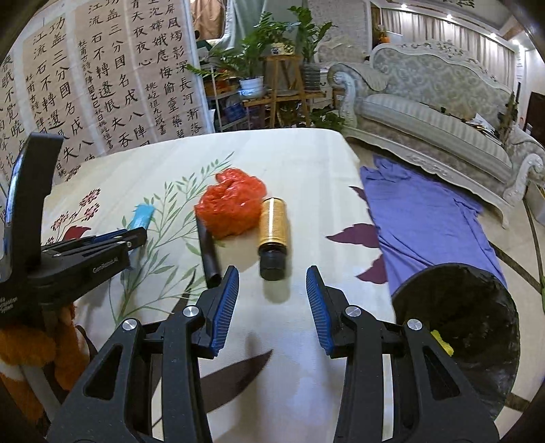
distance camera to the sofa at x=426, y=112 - 1004 millimeters
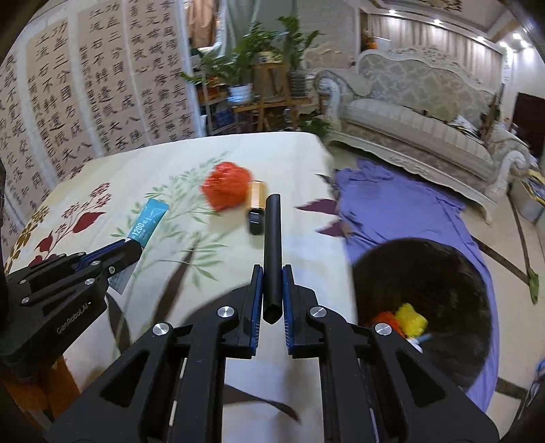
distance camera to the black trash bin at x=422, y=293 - 300 millimeters
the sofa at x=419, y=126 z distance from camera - 1091 millimeters
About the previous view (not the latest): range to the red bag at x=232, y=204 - 164 millimeters
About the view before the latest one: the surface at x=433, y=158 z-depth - 1105 millimeters
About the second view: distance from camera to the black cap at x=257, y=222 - 213 millimeters
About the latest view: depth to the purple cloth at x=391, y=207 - 1136 millimeters
